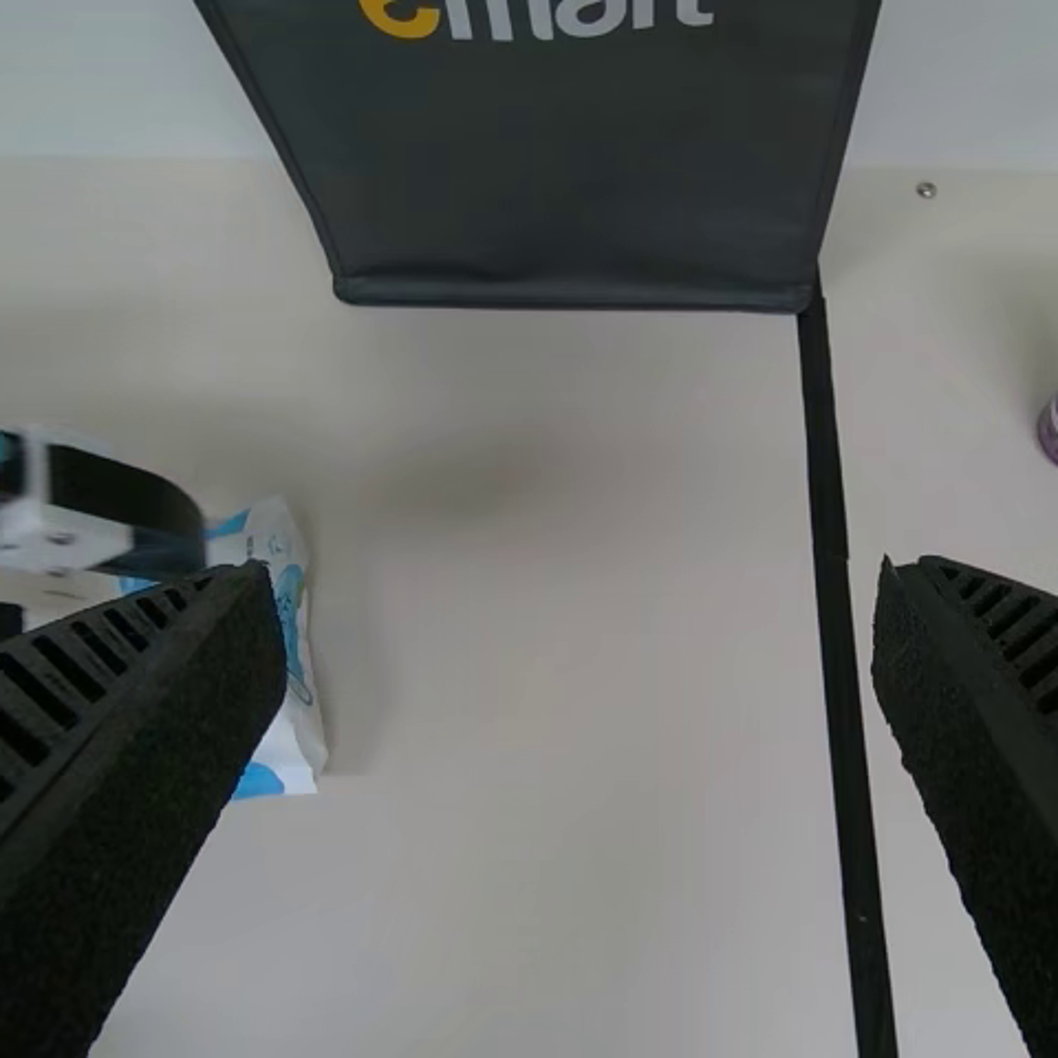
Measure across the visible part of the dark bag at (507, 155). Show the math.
Real size ≈ 29.1 cm
Edge pixels: (281, 155), (840, 155)
Apparent size = 840 − 281 = 559 px
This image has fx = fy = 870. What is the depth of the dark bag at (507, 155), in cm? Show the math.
Depth = focal length × real size ÷ apparent size = 870 × 29.1 ÷ 559 = 45.3 cm
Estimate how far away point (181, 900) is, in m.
0.392
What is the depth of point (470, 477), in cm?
48.9
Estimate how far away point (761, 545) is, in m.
0.475
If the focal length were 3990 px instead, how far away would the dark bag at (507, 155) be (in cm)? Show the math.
Depth = focal length × real size ÷ apparent size = 3990 × 29.1 ÷ 559 = 207.7 cm
